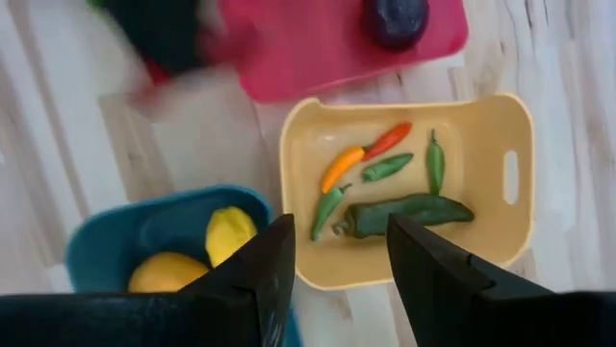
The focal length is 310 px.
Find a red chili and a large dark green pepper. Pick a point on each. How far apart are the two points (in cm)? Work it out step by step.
Red chili: pixel (397, 134), depth ≈ 30.1 cm
Large dark green pepper: pixel (433, 210), depth ≈ 29.8 cm
Offset across the image ≈ 8.0 cm
Depth offset = 30.1 - 29.8 = 0.3 cm
Straight-line distance = √(offset across the image² + depth offset²) = √(8.0² + 0.3²) = 8.0 cm
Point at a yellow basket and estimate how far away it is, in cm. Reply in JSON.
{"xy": [484, 126], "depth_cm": 28.1}
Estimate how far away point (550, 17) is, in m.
0.33
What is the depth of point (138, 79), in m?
0.28
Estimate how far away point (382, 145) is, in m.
0.30
